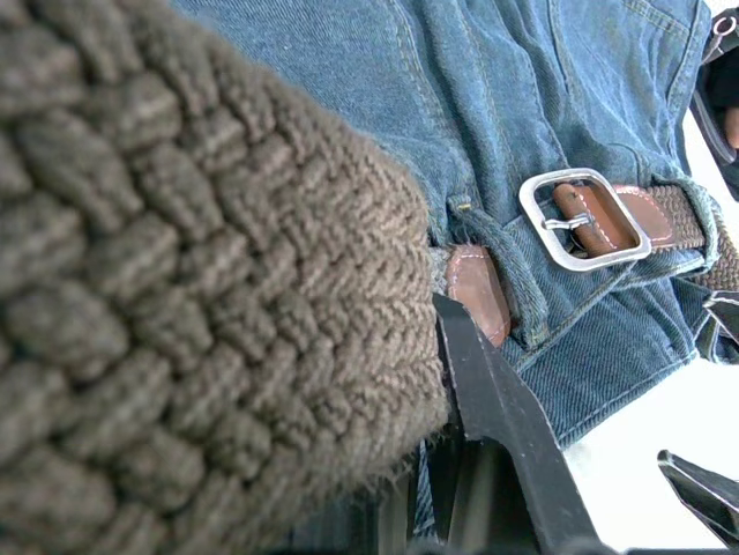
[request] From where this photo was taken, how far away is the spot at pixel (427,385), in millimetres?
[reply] Looks like 62 millimetres.
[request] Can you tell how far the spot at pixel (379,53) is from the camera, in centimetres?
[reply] About 14.0 centimetres.
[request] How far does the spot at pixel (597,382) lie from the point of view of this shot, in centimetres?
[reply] Close to 12.7 centimetres.
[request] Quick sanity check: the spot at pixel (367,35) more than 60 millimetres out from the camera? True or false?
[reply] true
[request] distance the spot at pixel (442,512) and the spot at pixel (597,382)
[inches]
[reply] It comes to 3.2 inches.
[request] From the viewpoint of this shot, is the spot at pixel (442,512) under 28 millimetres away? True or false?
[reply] false
